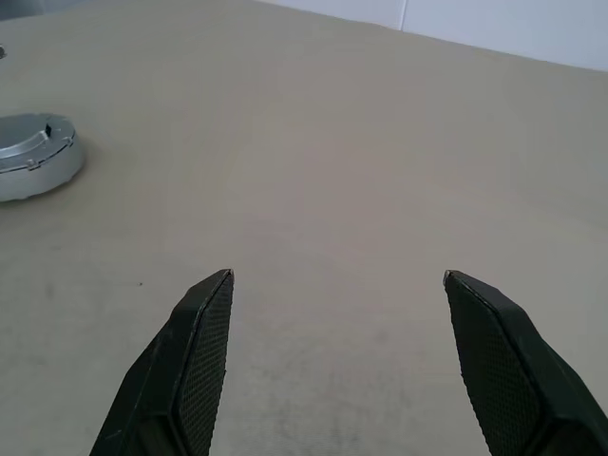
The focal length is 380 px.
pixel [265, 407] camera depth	0.181 m
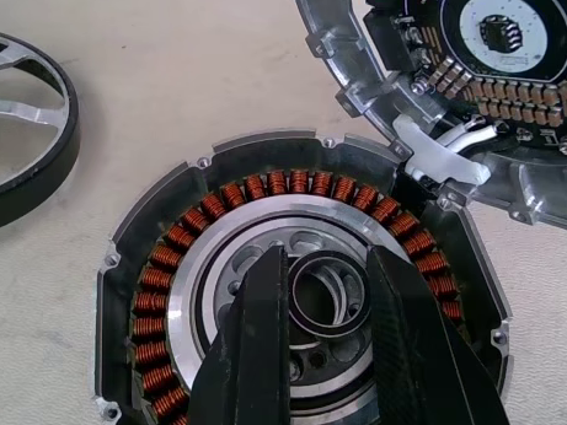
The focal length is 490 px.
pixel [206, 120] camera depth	0.171 m
